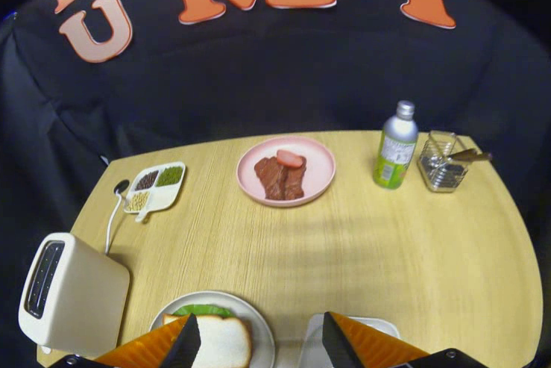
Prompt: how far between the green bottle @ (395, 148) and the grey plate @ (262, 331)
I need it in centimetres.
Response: 37.4

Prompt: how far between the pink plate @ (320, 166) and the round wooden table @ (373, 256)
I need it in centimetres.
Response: 24.3

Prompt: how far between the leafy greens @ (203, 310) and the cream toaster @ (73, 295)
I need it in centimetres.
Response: 20.4

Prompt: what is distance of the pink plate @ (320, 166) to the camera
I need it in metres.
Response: 0.494

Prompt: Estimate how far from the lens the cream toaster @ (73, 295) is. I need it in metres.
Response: 0.265

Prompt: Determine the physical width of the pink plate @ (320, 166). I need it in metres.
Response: 0.208

